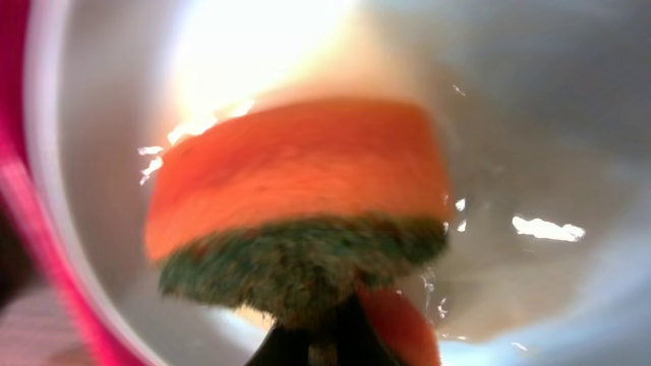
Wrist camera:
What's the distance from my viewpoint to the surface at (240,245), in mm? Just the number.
77
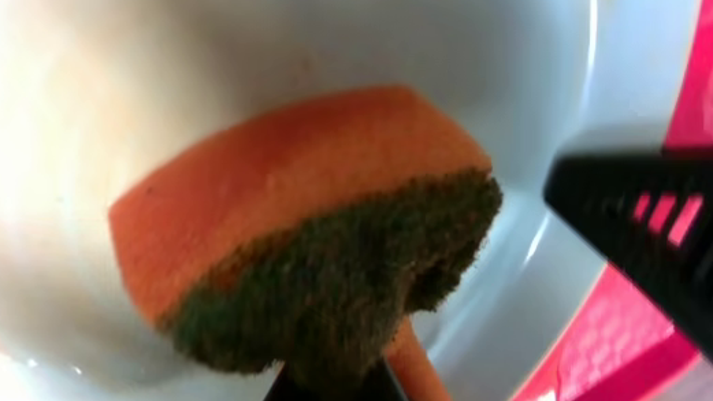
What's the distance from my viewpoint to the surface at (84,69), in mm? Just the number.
62
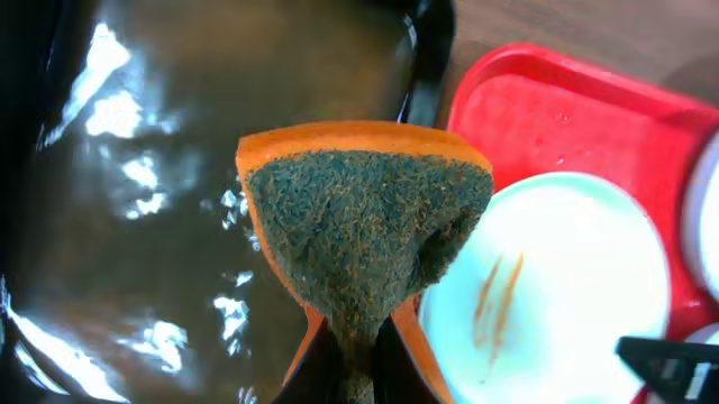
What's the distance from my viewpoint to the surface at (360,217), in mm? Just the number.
74
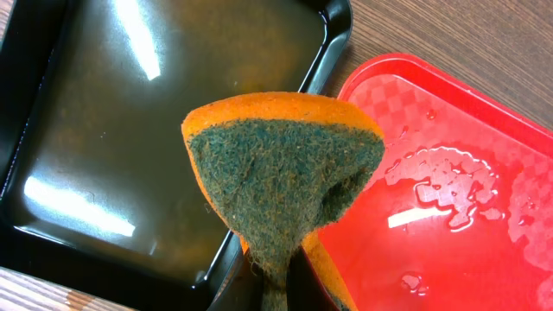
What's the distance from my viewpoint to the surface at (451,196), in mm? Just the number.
267
